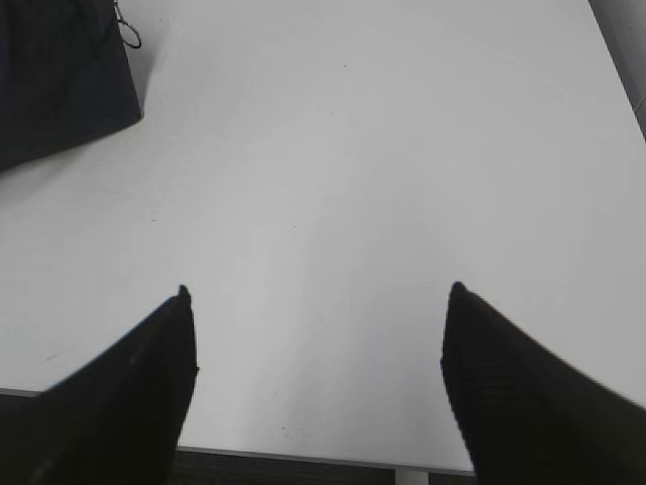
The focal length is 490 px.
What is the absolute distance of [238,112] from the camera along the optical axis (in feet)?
1.579

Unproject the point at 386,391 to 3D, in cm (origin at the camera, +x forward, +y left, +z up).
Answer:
(33.5, -4.1, -11.3)

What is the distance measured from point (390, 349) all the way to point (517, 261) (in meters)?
0.130

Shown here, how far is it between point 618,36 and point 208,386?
0.604 m

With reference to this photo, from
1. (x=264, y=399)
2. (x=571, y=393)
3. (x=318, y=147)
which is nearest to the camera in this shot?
(x=571, y=393)

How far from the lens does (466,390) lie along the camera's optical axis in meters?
0.107

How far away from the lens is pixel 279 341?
35.2cm

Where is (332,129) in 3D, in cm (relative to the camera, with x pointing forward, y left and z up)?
(47.3, -0.7, 9.0)

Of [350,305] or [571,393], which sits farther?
[350,305]

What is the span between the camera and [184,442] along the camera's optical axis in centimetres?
31.3

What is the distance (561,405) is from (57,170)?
45.4 centimetres

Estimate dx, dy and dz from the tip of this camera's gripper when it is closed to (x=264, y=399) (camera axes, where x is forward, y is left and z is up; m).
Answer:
(0.208, 0.039, -0.091)

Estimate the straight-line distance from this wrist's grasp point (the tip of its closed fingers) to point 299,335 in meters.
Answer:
0.240

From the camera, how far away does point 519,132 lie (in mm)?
478

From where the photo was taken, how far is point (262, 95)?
0.497 metres

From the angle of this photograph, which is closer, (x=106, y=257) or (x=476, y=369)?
(x=476, y=369)

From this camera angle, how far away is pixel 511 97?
506 mm

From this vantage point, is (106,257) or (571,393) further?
(106,257)

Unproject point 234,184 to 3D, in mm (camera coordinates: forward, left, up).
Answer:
(431, 79, 35)

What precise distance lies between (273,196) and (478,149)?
0.650ft

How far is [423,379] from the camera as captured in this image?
1.115 ft

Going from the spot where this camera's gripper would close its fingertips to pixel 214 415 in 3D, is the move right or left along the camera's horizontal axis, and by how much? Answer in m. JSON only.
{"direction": "left", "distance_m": 0.070}

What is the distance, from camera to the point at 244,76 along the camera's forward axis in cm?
51.2

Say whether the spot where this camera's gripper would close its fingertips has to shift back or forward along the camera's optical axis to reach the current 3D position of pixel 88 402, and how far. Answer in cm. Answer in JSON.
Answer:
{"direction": "back", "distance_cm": 4.6}

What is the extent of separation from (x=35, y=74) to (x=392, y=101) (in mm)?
311

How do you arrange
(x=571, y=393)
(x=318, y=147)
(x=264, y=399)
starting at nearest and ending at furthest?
(x=571, y=393) → (x=264, y=399) → (x=318, y=147)

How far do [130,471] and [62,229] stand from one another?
0.365 m
